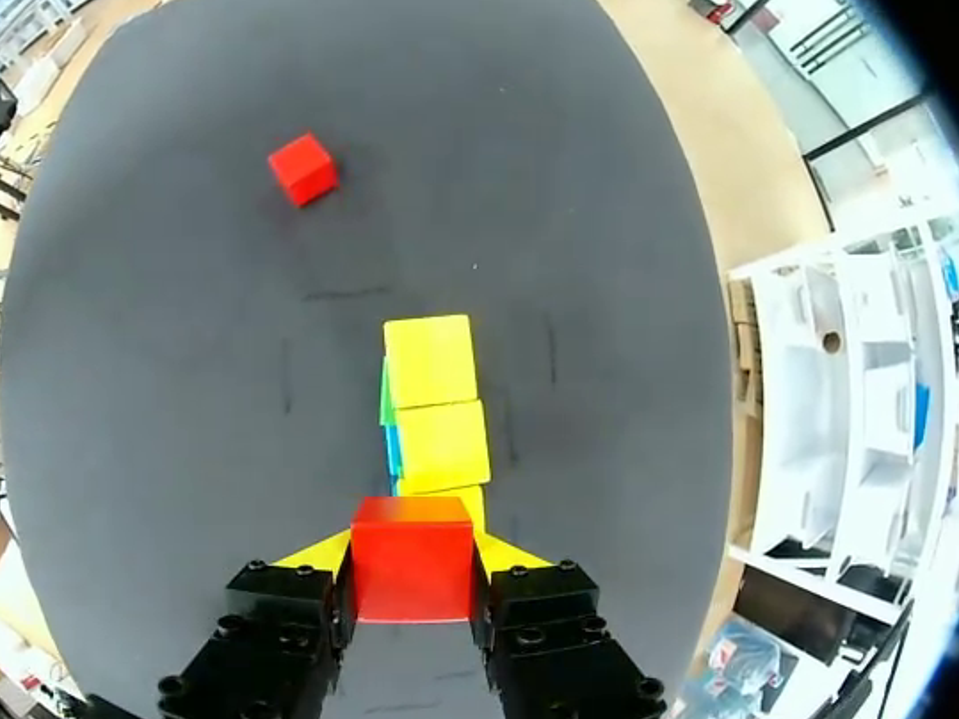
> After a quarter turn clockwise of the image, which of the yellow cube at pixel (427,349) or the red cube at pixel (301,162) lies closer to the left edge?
The yellow cube
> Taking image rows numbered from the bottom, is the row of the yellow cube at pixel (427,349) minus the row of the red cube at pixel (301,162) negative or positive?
Negative
